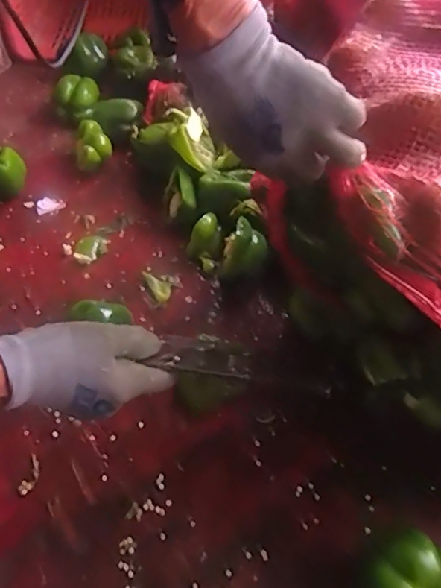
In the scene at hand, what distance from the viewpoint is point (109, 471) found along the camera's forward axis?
50.7 cm

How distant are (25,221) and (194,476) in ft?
1.350

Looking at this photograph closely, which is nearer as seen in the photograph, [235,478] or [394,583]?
[394,583]

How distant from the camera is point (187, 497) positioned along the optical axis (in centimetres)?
49.7

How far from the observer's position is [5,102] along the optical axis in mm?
881

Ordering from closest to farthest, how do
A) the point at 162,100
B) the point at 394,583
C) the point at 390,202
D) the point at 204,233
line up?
the point at 390,202, the point at 394,583, the point at 204,233, the point at 162,100

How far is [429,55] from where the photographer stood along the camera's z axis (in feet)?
1.346

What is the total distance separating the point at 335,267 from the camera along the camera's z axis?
0.454 metres

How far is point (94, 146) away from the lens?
0.739 meters

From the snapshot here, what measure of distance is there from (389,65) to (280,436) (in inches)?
13.68

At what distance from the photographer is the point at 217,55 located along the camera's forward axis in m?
0.315

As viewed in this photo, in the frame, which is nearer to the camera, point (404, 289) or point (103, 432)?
point (404, 289)

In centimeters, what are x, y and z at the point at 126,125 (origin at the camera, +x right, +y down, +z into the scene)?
(-14.9, -26.6, 80.3)

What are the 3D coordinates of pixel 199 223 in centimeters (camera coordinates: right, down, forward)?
(-2.7, -8.9, 65.9)

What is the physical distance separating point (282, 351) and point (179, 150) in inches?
11.70

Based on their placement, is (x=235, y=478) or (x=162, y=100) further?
(x=162, y=100)

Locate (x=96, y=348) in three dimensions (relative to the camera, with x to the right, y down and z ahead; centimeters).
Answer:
(-8.8, 3.8, 37.0)

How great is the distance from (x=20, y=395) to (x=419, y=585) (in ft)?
1.011

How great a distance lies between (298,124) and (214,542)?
35.5 cm

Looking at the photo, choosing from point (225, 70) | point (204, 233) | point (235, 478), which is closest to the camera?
point (225, 70)

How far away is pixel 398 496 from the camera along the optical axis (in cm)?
50.1

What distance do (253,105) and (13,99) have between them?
722 millimetres

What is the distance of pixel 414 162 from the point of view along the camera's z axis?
0.379 meters
